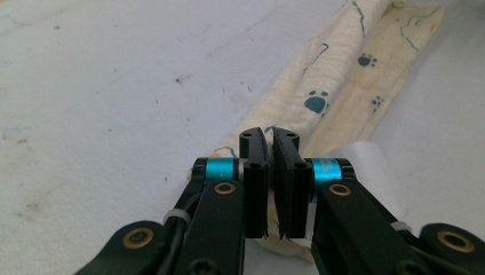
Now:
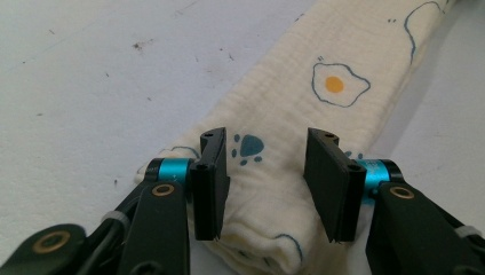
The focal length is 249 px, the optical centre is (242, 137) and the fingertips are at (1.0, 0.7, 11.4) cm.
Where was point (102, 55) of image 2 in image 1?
[152, 87]
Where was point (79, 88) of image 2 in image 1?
[137, 111]
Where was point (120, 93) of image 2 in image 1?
[167, 115]
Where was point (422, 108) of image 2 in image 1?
[400, 129]
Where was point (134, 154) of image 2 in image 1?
[178, 159]
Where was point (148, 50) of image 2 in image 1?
[186, 84]
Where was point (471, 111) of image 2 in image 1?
[439, 132]
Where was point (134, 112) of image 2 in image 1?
[177, 129]
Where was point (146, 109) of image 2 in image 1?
[186, 127]
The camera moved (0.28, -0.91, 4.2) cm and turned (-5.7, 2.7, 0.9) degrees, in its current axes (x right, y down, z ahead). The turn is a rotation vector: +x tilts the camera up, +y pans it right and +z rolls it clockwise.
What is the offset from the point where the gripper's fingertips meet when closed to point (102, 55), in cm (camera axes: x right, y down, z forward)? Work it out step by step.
Same point in image 1: (152, 87)
Lens distortion: small
With the camera's turn undone = (152, 87) rotated by (5.7, -2.7, -0.9) degrees = (135, 61)
Parallax in x = 135 − 102 = 33 px
Pixels from centre = 135 − 242 = -107 px
Depth = (focal length × move right − pixels from centre × move ahead) / parallax = (249 × 0.28 − (-107) × 4.2) / 33 = (69.72 − (-449.4)) / 33 = 519.12 / 33 = 15.7 cm
Right of the camera = (x − centre x) × depth / focal length = (102 − 242) × 15.7 / 249 = -8.8 cm
Down from the camera = (y − centre y) × depth / focal length = (55 − 137) × 15.7 / 249 = -5.2 cm
From the fingertips = (right, down, depth) − fingertips = (-8.8, -5.2, 15.7) − (1.0, 0.7, 11.4) = (-9.8, -5.9, 4.3) cm
Would closing now pinch that exact spot? no
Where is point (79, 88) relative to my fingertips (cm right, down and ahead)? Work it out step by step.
Same point in image 1: (137, 111)
Lens distortion: small
With the camera's turn undone = (137, 111) rotated by (5.7, -2.7, -0.9) degrees = (121, 87)
Parallax in x = 121 − 79 = 42 px
Pixels from centre = 121 − 242 = -121 px
Depth = (focal length × move right − pixels from centre × move ahead) / parallax = (249 × 0.28 − (-121) × 4.2) / 42 = (69.72 − (-508.2)) / 42 = 577.92 / 42 = 13.8 cm
Right of the camera = (x − centre x) × depth / focal length = (79 − 242) × 13.8 / 249 = -9.0 cm
Down from the camera = (y − centre y) × depth / focal length = (88 − 137) × 13.8 / 249 = -2.7 cm
From the fingertips = (right, down, depth) − fingertips = (-9.0, -2.7, 13.8) − (1.0, 0.7, 11.4) = (-10.0, -3.4, 2.4) cm
Would closing now pinch that exact spot? no
